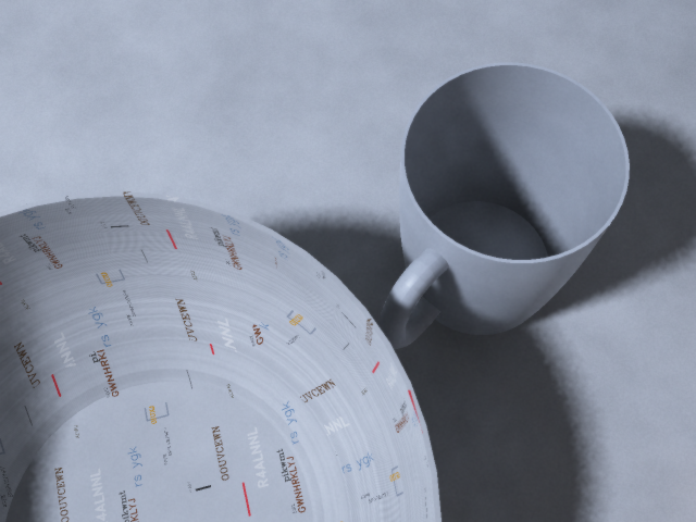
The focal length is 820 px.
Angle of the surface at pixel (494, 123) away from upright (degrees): 2
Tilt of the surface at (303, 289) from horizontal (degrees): 81
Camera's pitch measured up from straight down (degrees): 21
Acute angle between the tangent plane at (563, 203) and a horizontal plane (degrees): 86
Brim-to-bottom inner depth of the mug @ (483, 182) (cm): 10
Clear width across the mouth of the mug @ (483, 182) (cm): 7
